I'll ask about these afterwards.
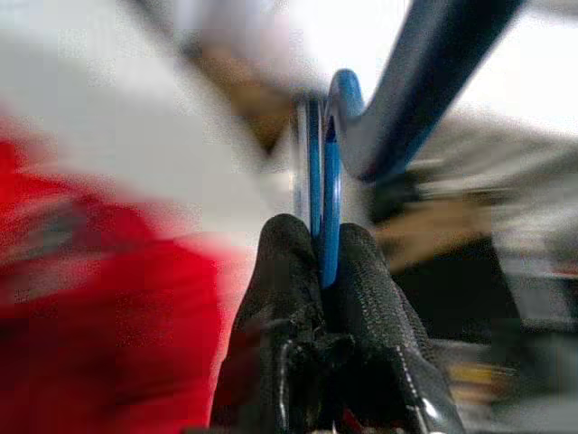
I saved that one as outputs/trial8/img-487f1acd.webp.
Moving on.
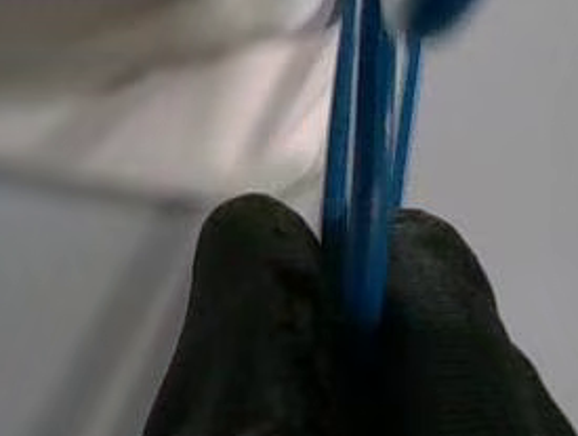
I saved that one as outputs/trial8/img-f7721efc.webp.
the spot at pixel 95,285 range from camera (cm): 13.2
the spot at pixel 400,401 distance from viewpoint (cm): 6.8
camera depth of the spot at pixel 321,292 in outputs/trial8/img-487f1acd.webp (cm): 7.0
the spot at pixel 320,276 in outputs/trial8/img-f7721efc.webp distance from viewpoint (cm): 7.7
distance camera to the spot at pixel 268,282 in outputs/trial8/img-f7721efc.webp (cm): 7.2
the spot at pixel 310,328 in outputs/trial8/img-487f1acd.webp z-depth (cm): 5.8
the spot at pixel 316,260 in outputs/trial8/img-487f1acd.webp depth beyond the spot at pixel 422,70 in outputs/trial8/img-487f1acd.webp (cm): 2.8
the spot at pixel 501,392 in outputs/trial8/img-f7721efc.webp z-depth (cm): 6.7
